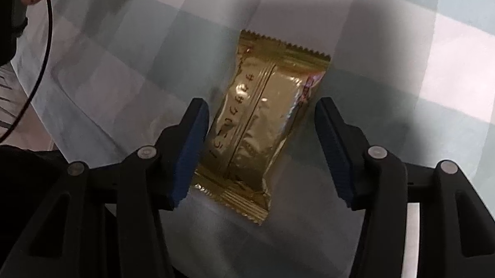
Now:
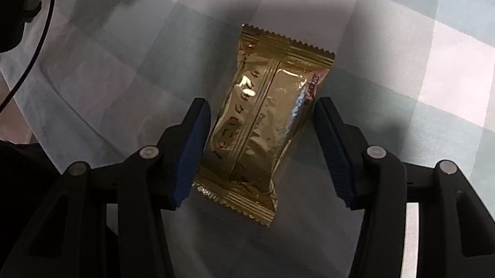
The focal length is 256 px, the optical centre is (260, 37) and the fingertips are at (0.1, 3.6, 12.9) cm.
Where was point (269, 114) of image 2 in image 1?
[262, 116]
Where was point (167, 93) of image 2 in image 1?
[173, 96]
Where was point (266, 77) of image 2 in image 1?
[261, 80]
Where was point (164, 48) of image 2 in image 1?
[169, 54]
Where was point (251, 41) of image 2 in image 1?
[248, 46]
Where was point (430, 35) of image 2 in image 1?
[431, 30]
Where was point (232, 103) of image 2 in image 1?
[228, 105]
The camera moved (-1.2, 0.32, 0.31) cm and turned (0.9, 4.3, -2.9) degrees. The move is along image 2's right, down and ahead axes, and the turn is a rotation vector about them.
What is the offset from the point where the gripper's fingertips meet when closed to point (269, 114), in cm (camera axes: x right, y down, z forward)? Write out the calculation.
Match in image 1: (262, 116)
Lens distortion: small
Without the rotation = (262, 116) rotated by (-0.9, -4.3, 2.9) degrees = (239, 120)
Parallax in x = 239 − 269 = -30 px
Pixels from centre = 239 − 260 = -21 px
Depth = (focal length × move right − pixels from centre × move ahead) / parallax = (256 × (-1.2) − (-21) × 0.31) / (-30) = (-307.2 − (-6.51)) / (-30) = -300.69 / (-30) = 10.0 cm
Right of the camera = (x − centre x) × depth / focal length = (269 − 260) × 10.0 / 256 = 0.4 cm
Down from the camera = (y − centre y) × depth / focal length = (114 − 37) × 10.0 / 256 = 3.0 cm
Offset = (right, down, depth) − fingertips = (0.4, 3.0, 10.0) − (0.1, 3.6, 12.9) = (0.3, -0.6, -2.9) cm
If I closed now, would that point be between the fingertips? maybe
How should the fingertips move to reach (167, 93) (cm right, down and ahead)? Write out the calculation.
Match in image 1: (173, 96)
Lens distortion: small
Without the rotation = (173, 96) rotated by (-0.9, -4.3, 2.9) degrees = (147, 97)
Parallax in x = 147 − 167 = -20 px
Pixels from centre = 147 − 260 = -113 px
Depth = (focal length × move right − pixels from centre × move ahead) / parallax = (256 × (-1.2) − (-113) × 0.31) / (-20) = (-307.2 − (-35.03)) / (-20) = -272.17 / (-20) = 13.6 cm
Right of the camera ≈ -5.3 cm
Down from the camera ≈ 3.2 cm
Offset = (right, down, depth) − fingertips = (-5.3, 3.2, 13.6) − (0.1, 3.6, 12.9) = (-5.4, -0.4, 0.7) cm
If I closed now, would that point be between the fingertips? no
